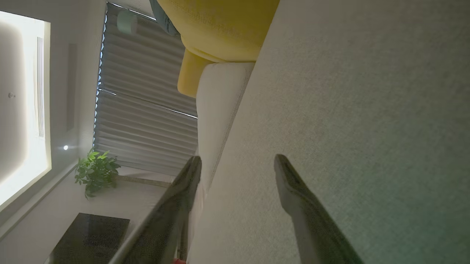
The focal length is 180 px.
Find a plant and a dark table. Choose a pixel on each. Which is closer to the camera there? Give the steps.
Plant: at (95, 174), depth ≈ 302.5 cm
Dark table: at (91, 238), depth ≈ 233.9 cm
Comparison: 233.9 < 302.5
Closer to the camera: dark table
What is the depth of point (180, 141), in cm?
403.2
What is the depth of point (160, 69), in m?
3.379
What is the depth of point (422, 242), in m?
0.086
